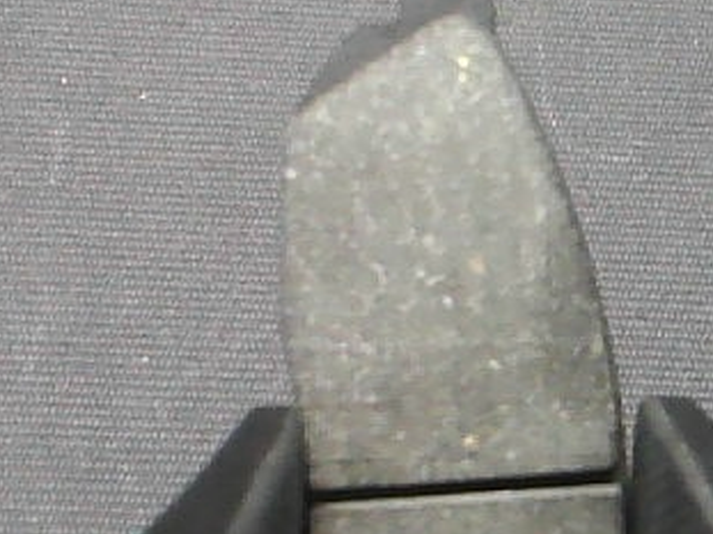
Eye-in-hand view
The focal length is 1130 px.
Where along the depth axis is the spot at 37,246, counting from the camera in mm? Digits only.
299
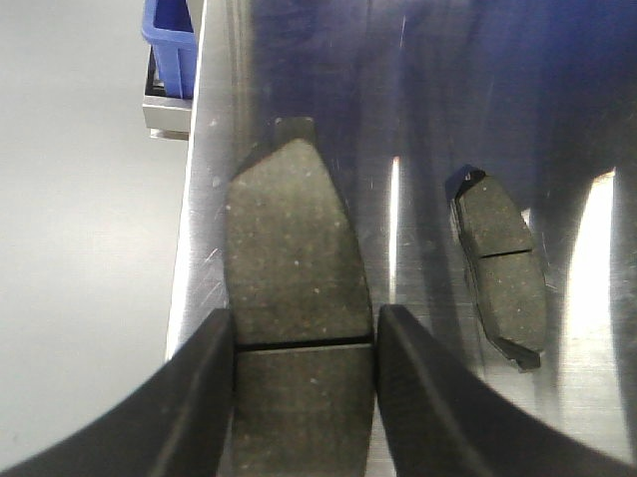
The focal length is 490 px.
Where along the depth axis is the spot at 551,447, counting from the camera in mm? Digits only.
67
